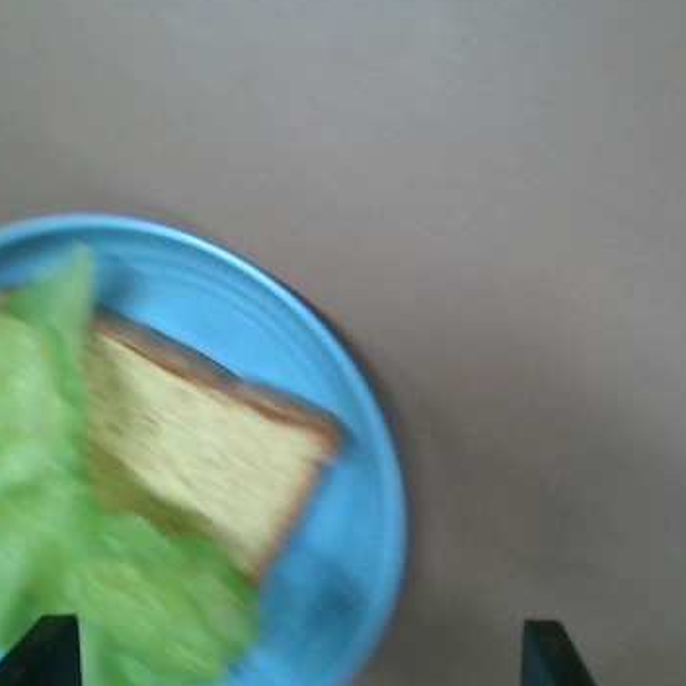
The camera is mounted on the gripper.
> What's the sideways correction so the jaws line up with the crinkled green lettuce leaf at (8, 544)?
Left 10.4cm.
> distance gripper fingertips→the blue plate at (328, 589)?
10.7cm.
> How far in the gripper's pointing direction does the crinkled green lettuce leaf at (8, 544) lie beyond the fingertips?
8.4cm.
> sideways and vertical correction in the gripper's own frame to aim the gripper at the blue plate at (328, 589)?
Right 0.1cm and down 3.3cm.
